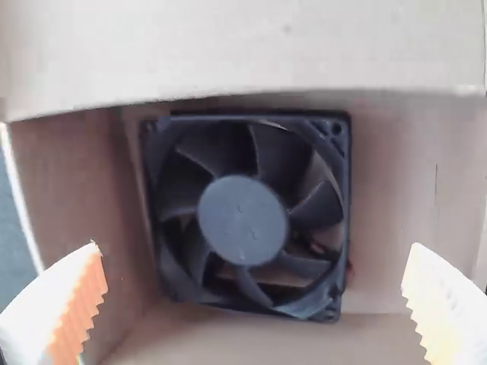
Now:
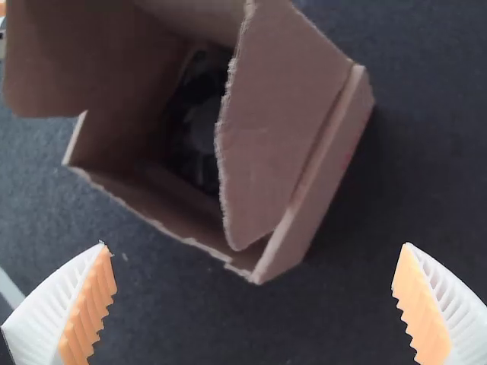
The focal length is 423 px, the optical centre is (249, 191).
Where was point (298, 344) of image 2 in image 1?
out of view
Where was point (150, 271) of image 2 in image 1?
out of view
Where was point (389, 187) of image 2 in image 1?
out of view
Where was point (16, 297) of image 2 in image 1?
out of view
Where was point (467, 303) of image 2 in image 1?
on the gripper
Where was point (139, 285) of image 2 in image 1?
out of view
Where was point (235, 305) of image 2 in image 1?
out of view
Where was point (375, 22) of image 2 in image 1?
out of view
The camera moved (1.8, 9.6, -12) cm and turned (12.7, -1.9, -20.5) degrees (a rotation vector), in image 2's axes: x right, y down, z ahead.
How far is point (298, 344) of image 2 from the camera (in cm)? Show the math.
Same point in image 1: out of view, so can't triangulate
Depth by eye ≈ 29.9 cm
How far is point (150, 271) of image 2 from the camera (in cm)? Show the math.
Same point in image 1: out of view, so can't triangulate
Depth by eye ≈ 35.0 cm
